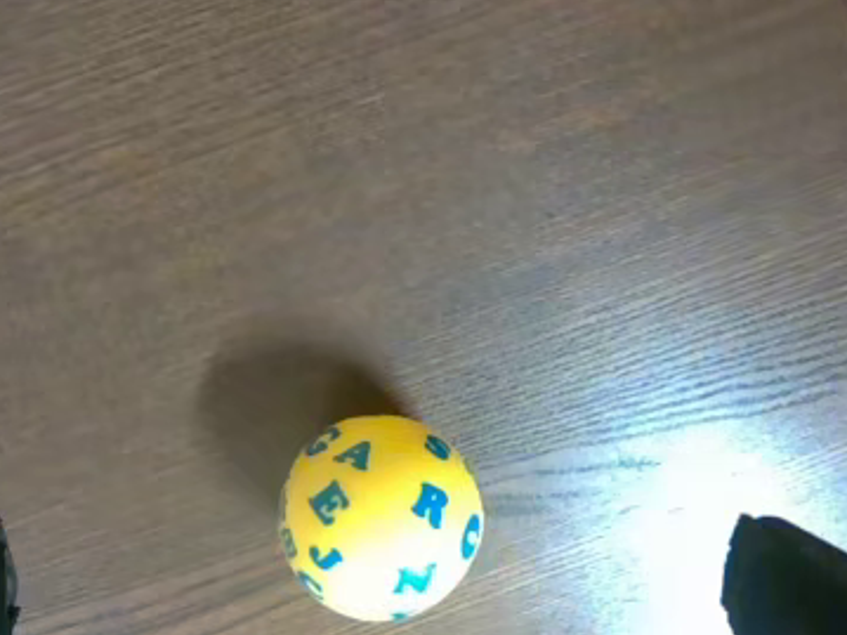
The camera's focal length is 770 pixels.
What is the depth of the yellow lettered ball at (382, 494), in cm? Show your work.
True size ~ 6.0 cm
Endpoints: (382, 416), (382, 619)
Apparent size = 619 - 416 = 203 px
Depth = focal length * true size / apparent size = 770 * 6.0 / 203 = 22.8 cm
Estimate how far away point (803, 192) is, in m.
0.29
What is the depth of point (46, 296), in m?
0.27
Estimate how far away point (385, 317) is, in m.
0.28
